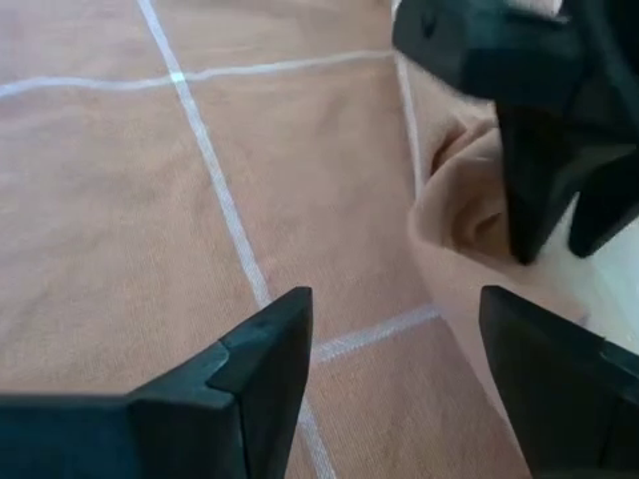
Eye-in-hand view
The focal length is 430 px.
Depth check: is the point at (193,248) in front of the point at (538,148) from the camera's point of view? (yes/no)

No.

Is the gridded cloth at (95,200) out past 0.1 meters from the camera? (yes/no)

Yes.

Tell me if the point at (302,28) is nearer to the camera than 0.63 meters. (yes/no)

Yes.

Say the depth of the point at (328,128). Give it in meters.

0.236

